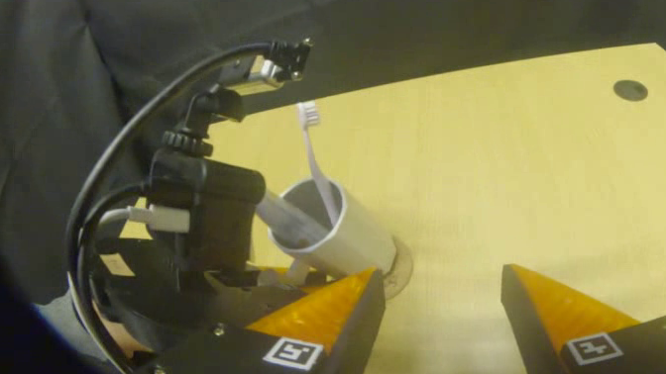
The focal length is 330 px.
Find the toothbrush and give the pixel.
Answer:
(322,190)

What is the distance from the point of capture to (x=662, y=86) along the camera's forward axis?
0.261m

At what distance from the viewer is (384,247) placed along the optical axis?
0.283m

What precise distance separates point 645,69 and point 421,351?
0.582 metres

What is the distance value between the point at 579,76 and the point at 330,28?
1.603 ft

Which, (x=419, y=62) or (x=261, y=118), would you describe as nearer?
(x=419, y=62)

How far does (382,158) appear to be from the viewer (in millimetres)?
443

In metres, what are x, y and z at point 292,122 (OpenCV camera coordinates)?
(-0.083, -0.139, 0.618)

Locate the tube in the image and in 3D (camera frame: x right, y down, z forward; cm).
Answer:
[285,222], at (-3.8, 3.1, 24.6)

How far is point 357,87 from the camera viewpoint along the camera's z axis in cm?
66.9

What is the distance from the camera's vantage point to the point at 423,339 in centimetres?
25.6

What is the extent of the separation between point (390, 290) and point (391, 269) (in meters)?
0.025

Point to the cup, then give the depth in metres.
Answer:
[343, 237], 0.239 metres

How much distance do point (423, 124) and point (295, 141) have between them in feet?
0.760

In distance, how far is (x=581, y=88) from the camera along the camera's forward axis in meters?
0.349

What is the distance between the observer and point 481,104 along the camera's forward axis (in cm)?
43.0

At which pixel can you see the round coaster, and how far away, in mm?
(402, 266), 314 mm

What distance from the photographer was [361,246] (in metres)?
0.255

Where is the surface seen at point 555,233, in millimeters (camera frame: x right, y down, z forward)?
(209, 63, 254)

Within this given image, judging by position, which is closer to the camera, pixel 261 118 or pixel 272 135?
pixel 272 135
